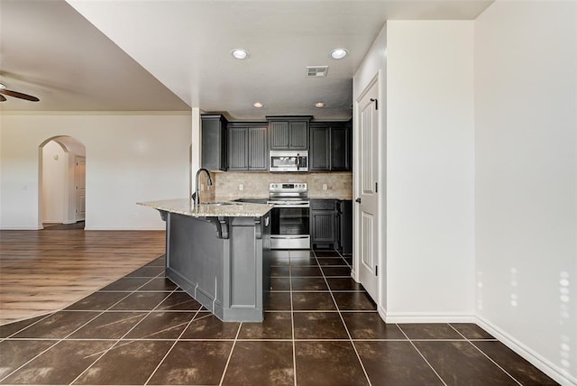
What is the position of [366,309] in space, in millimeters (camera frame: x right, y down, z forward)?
(682, 1021, 2145)

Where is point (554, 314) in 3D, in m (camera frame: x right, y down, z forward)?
(1.46, 0.66, 1.34)

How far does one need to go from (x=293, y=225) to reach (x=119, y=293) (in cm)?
255

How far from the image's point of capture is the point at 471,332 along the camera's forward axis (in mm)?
1788

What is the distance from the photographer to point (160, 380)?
4.39ft

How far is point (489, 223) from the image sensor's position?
1.79 metres

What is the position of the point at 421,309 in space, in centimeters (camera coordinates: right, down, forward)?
(105, 92, 194)

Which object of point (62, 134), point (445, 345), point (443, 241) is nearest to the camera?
point (445, 345)

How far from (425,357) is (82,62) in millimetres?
5216

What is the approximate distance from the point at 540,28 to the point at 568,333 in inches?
66.6

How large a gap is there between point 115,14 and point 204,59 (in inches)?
31.8

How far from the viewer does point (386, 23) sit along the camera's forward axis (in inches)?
75.9

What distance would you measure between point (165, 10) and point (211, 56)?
2.23 ft

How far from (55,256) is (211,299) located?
11.0 feet

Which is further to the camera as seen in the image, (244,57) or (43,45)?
(43,45)

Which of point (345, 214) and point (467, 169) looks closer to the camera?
point (467, 169)

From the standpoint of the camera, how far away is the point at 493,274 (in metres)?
1.75

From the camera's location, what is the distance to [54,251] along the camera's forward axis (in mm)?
4094

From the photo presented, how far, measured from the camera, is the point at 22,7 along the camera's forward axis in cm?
241

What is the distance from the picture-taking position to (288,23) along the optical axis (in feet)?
6.46

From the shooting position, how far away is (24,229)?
592 centimetres

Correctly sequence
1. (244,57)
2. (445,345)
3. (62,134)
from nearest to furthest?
(445,345) < (244,57) < (62,134)

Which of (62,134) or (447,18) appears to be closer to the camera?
(447,18)
